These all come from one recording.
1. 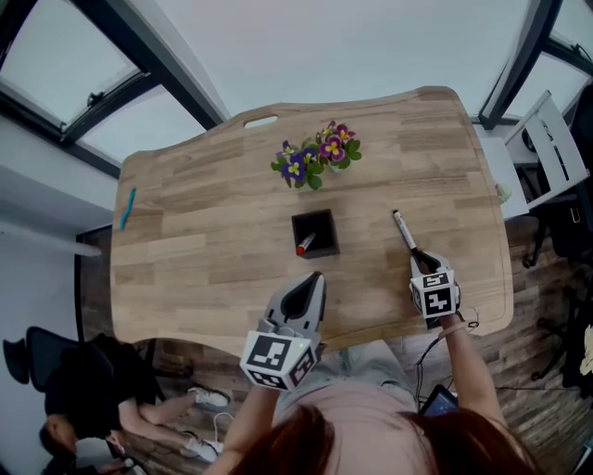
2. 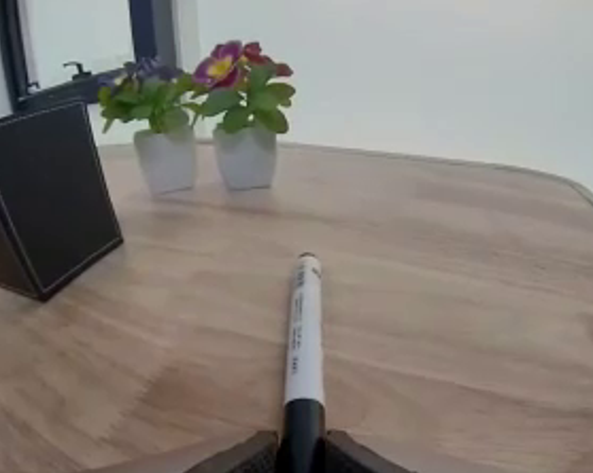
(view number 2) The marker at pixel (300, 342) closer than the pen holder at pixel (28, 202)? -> yes
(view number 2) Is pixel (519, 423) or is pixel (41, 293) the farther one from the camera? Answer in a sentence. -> Comparing how far pixel (519, 423) and pixel (41, 293) are from the camera, the farther is pixel (41, 293).
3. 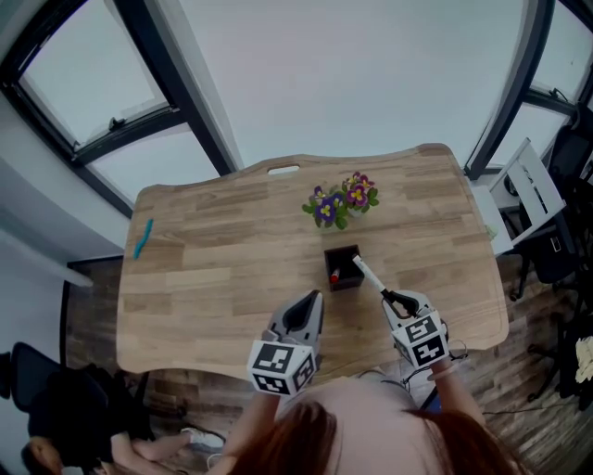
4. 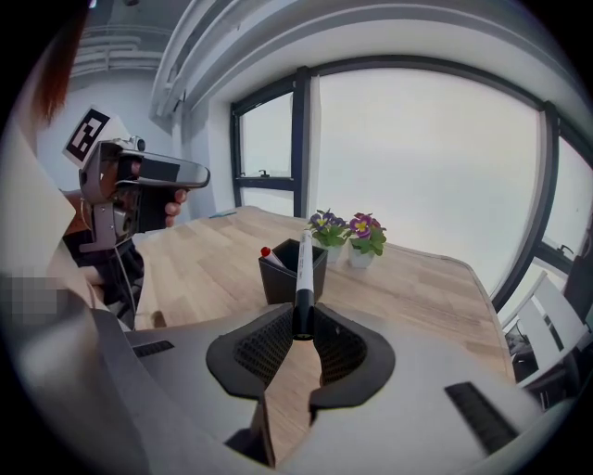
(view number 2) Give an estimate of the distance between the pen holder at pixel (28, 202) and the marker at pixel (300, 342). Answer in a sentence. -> The distance from the pen holder at pixel (28, 202) to the marker at pixel (300, 342) is 7.2 in.
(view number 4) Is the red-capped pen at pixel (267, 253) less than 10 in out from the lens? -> yes
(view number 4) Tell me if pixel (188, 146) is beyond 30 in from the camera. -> yes
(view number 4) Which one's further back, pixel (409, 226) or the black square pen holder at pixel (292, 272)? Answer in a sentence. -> Looking at pixel (409, 226) and the black square pen holder at pixel (292, 272), the one further back is pixel (409, 226).
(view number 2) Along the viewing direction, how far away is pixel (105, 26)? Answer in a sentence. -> The camera is separated from pixel (105, 26) by 37.8 in.
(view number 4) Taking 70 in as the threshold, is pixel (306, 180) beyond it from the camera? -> no
